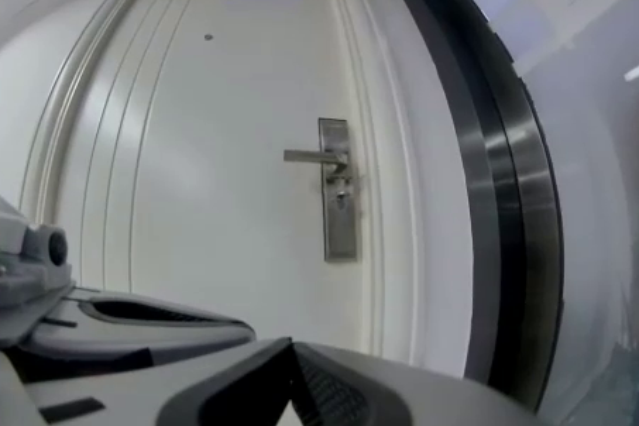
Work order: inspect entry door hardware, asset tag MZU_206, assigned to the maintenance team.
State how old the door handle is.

Can't tell from the photo.

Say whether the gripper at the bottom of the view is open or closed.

The gripper looks closed, with its dark fingertips meeting.

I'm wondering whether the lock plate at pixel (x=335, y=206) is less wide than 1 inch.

No.

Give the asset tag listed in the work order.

MZU_206

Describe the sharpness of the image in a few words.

Slightly soft, with wide-angle distortion.

